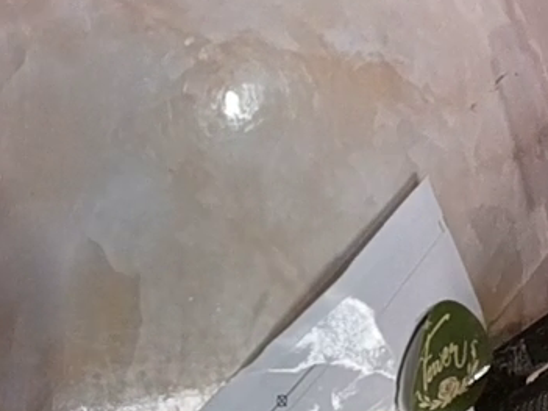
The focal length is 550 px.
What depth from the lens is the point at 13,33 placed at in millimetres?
70

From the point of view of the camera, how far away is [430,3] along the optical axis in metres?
0.129

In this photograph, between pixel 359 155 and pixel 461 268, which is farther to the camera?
pixel 461 268

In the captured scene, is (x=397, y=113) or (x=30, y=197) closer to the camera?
(x=30, y=197)

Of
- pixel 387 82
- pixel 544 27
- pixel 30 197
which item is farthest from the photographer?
pixel 544 27

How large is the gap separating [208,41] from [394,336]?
73 mm

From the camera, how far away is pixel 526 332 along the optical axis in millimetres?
136

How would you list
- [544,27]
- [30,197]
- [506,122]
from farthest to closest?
1. [544,27]
2. [506,122]
3. [30,197]

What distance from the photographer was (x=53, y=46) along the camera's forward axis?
74 millimetres

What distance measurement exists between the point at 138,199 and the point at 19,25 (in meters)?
0.032

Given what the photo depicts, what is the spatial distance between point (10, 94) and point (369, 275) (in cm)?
7.7

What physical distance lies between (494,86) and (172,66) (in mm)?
100

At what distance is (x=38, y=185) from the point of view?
7.2 cm

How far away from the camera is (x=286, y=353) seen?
9.9 cm

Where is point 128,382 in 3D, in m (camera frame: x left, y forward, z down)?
(0.022, 0.080, 0.027)

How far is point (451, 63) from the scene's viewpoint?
0.134 m

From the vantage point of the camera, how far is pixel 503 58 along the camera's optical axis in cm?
15.1

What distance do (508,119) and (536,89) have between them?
0.083 feet

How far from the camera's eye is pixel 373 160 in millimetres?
114

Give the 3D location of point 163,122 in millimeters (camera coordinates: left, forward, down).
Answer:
(17, 84, -13)

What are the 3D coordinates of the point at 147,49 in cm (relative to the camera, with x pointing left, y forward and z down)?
(1.9, 8.3, -2.5)

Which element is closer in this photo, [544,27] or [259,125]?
[259,125]

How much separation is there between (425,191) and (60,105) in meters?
0.084
